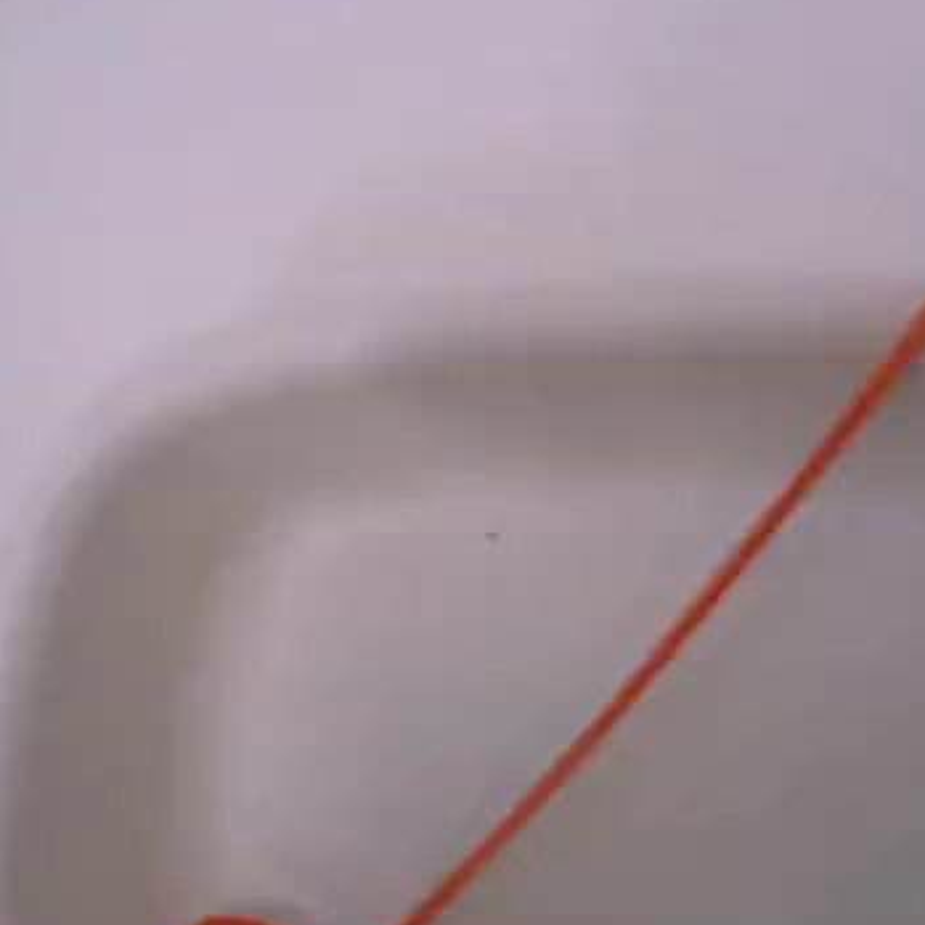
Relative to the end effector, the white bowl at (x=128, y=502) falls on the left.
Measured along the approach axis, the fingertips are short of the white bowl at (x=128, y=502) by 8.2 cm.
